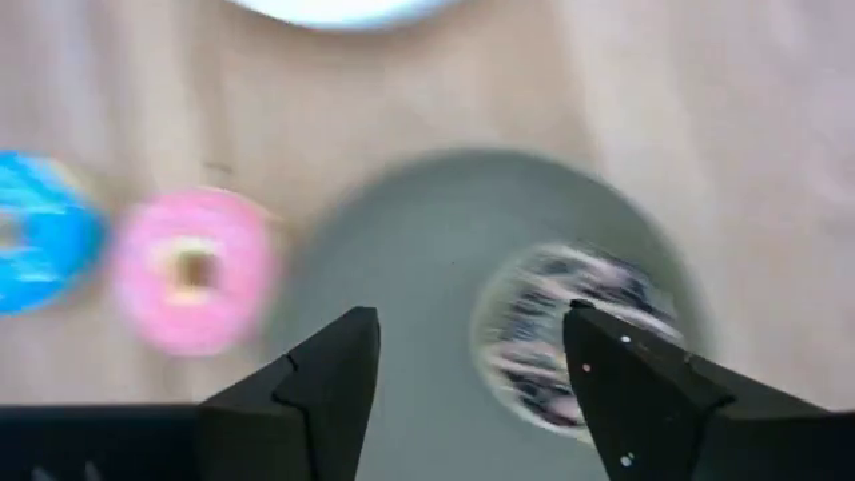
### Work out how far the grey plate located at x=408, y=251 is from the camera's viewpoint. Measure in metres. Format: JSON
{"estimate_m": 0.216}

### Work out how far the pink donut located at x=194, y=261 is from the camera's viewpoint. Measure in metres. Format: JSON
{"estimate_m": 0.206}

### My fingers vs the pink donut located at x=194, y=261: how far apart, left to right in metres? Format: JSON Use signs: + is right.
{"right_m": -0.124}

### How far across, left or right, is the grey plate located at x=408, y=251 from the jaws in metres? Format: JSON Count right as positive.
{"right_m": -0.022}

